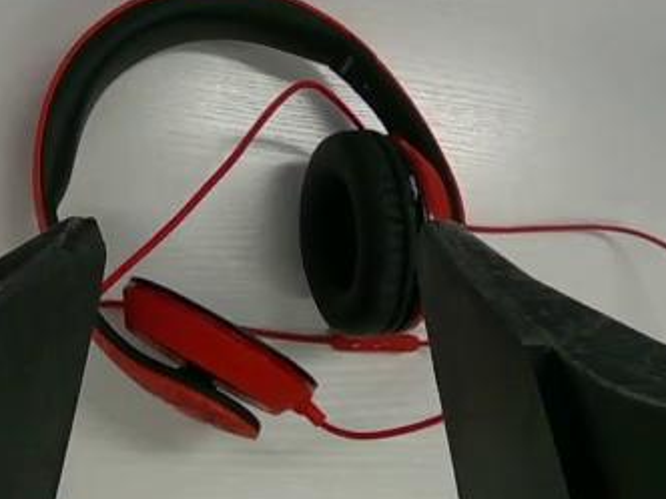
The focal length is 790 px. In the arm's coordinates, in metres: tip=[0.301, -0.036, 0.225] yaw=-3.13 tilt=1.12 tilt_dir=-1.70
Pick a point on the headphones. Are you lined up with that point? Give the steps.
Headphones: pixel (372, 185)
Going straight down, the gripper lands at: (151, 273)
Gap right in the image ≈ 0.083 m
Gap up in the image ≈ 0.035 m
Image right, in the arm's axes = (cos(yaw), sin(yaw)) = (cos(-3.13), sin(-3.13)) = (-1.000, -0.012)
Image up, in the arm's axes = (-sin(yaw), cos(yaw)) = (0.012, -1.000)
Move = gap right × image right + gap up × image up = 0.083 × (-1.000, -0.012) + 0.035 × (0.012, -1.000) = (-0.083, -0.036) m
New position = tip + move = (0.301, -0.036) + (-0.083, -0.036) = (0.218, -0.072) m
Distance to move = √((-0.083)² + (-0.036)²) = 0.090 m
Lined up (within 0.02 m)? 0.090 ≥ 0.02, so no
